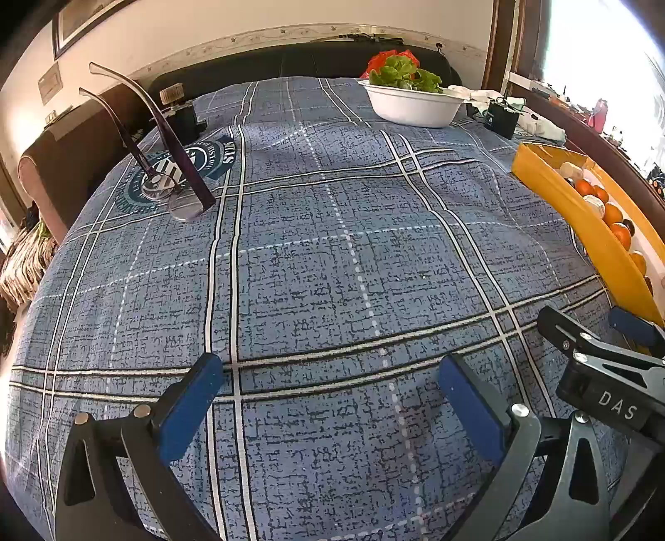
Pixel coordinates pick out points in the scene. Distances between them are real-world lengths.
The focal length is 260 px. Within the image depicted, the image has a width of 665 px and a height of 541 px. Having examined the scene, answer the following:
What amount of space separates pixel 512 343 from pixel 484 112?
447 mm

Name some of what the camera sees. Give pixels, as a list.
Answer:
- tray (582,233)

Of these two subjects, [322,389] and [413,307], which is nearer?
[322,389]

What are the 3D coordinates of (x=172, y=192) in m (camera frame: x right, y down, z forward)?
(-0.152, -0.084, 0.201)

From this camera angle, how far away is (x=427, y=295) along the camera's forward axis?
0.447ft

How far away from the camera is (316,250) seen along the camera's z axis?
155 millimetres

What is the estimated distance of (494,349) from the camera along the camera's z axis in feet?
0.377

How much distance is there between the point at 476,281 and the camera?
0.142 meters

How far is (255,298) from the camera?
135 millimetres

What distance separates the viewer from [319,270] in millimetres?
146

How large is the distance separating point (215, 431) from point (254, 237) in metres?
0.119

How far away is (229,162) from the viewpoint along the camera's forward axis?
8.97 inches

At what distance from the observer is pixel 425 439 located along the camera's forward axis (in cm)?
9.1

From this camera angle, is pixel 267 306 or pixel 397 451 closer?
pixel 397 451

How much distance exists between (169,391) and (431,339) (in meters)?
0.119

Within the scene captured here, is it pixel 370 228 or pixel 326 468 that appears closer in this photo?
pixel 326 468

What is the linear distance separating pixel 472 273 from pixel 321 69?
142.0 cm

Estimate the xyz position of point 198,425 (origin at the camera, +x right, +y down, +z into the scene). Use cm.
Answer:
(-5.0, 5.5, 7.5)
